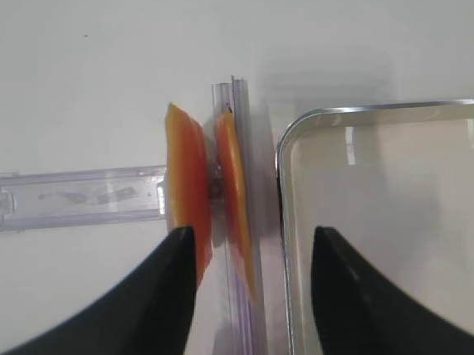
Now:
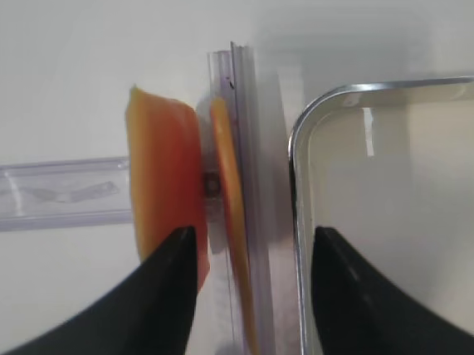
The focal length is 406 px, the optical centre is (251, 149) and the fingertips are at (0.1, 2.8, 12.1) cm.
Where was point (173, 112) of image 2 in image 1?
[192, 126]
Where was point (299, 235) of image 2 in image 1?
[284, 231]
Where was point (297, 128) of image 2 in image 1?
[282, 144]
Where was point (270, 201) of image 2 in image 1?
[260, 203]
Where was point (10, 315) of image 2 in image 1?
[41, 303]
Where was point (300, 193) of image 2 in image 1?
[285, 195]
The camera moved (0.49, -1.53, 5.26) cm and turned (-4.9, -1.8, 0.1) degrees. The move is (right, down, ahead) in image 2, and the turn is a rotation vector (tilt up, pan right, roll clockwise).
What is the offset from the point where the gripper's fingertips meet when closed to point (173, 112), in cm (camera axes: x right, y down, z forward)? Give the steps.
In image 1: (192, 126)
Lens distortion: small
Without the rotation = (192, 126) rotated by (4.9, 1.8, -0.1) degrees = (204, 91)
Parallax in x = 204 - 173 = 31 px
Pixels from centre = 204 - 251 = -47 px
Depth = (focal length * move right - pixels from centre * move ahead) / parallax = (406 * 0.49 - (-47) * 5.26) / 31 = (198.94 - (-247.22)) / 31 = 446.16 / 31 = 14.4 cm
Right of the camera = (x - centre x) * depth / focal length = (173 - 251) * 14.4 / 406 = -2.8 cm
Down from the camera = (y - centre y) * depth / focal length = (112 - 149) * 14.4 / 406 = -1.3 cm
Offset = (right, down, depth) - fingertips = (-2.8, -1.3, 14.4) - (0.1, 2.8, 12.1) = (-2.9, -4.1, 2.3) cm
Between the fingers? no
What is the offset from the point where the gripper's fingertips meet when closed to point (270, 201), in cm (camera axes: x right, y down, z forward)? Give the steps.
In image 1: (260, 203)
Lens distortion: small
Without the rotation = (260, 203) rotated by (4.9, 1.8, -0.1) degrees = (273, 168)
Parallax in y = 168 - 201 = -33 px
Pixels from centre = 168 - 149 = 19 px
Depth = (focal length * move down - pixels from centre * move ahead) / parallax = (406 * (-1.53) - 19 * 5.26) / (-33) = (-621.18 - 99.94) / (-33) = -721.12 / (-33) = 21.9 cm
Right of the camera = (x - centre x) * depth / focal length = (270 - 251) * 21.9 / 406 = 1.0 cm
Down from the camera = (y - centre y) * depth / focal length = (201 - 149) * 21.9 / 406 = 2.8 cm
Offset = (right, down, depth) - fingertips = (1.0, 2.8, 21.9) - (0.1, 2.8, 12.1) = (0.9, 0.0, 9.8) cm
Between the fingers? no
